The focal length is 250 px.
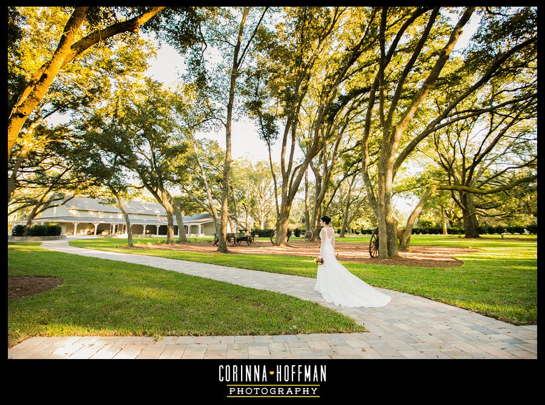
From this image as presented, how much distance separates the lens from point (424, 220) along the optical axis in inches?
1730

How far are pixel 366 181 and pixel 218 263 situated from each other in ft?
27.0

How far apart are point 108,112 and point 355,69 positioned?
1585cm

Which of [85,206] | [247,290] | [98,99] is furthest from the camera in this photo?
[85,206]

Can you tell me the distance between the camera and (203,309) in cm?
454

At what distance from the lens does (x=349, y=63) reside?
44.1 feet

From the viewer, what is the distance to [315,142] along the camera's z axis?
1661cm

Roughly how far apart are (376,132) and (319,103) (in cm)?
580

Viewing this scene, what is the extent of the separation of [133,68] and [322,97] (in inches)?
449

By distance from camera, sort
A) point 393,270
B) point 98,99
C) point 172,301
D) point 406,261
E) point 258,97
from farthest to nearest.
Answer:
point 258,97, point 98,99, point 406,261, point 393,270, point 172,301

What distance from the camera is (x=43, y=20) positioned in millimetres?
10445

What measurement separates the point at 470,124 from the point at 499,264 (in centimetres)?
1731

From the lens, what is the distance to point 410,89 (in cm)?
1412

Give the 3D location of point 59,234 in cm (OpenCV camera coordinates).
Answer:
(-2369, 360, 2795)

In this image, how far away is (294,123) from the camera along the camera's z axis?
59.5 ft

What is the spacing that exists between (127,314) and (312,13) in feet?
50.3

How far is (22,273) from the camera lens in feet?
25.3

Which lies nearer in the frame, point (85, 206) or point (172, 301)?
point (172, 301)

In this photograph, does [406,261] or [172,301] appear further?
[406,261]

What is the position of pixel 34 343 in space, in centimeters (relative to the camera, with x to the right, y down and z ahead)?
(-311, 184, 328)

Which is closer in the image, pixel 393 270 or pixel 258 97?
pixel 393 270

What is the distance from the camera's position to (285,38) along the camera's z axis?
48.4 feet

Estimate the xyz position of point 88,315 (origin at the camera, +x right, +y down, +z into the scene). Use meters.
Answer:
(-3.09, 1.89, 4.22)
